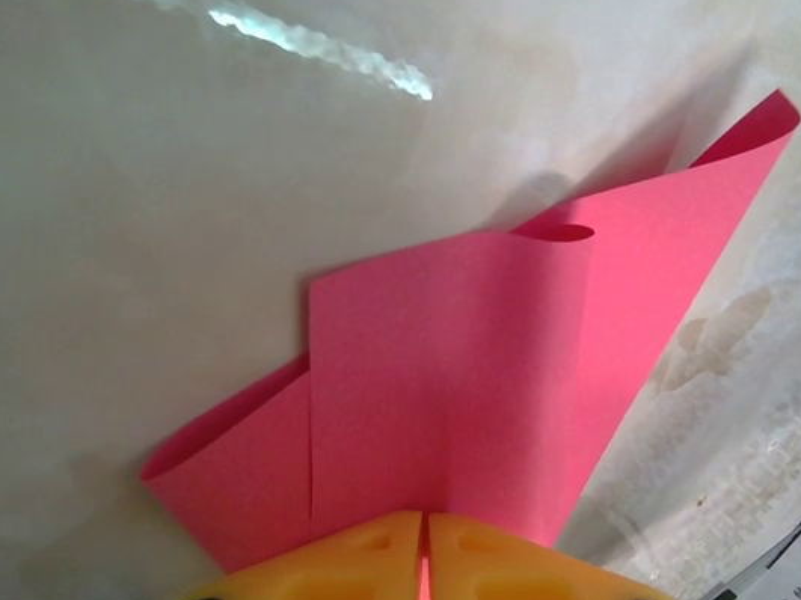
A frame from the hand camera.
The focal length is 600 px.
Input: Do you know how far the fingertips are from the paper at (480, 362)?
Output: Around 1.4 inches.
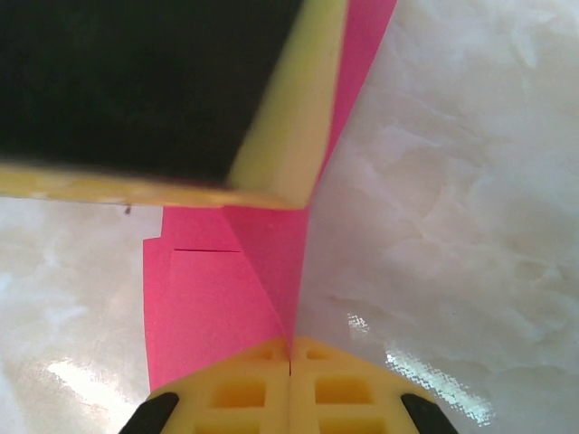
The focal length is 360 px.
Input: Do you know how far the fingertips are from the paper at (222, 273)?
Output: Around 1.7 inches.
